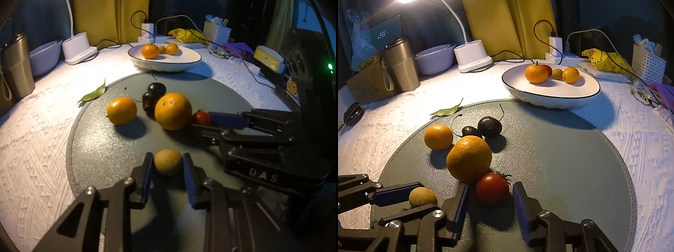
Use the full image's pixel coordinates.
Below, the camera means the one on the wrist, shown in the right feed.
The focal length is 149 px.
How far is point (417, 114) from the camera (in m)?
0.265
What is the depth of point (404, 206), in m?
0.136
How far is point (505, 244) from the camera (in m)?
0.101
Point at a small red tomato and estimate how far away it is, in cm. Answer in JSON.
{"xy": [492, 191], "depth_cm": 11.2}
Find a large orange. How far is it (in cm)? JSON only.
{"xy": [469, 159], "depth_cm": 11.9}
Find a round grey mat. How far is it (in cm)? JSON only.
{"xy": [564, 170], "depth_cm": 13.6}
